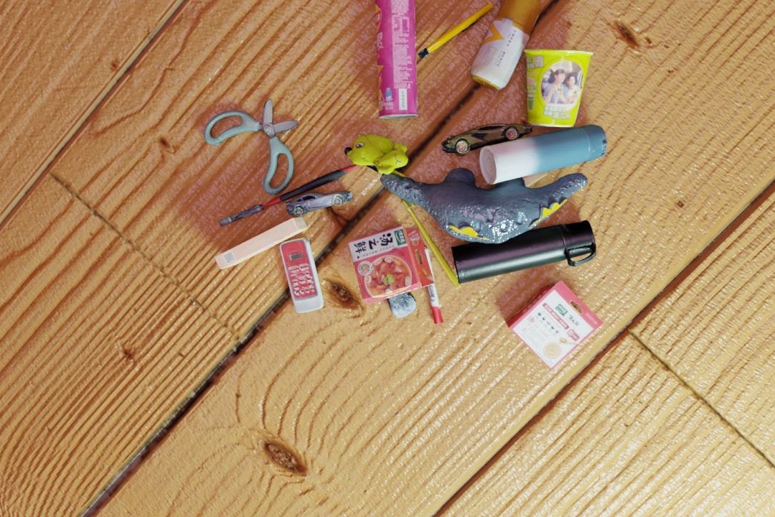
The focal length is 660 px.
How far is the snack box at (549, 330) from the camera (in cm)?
118.8
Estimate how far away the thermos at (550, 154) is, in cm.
110.8
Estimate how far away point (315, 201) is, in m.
1.151
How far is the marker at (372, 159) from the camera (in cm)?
117.6
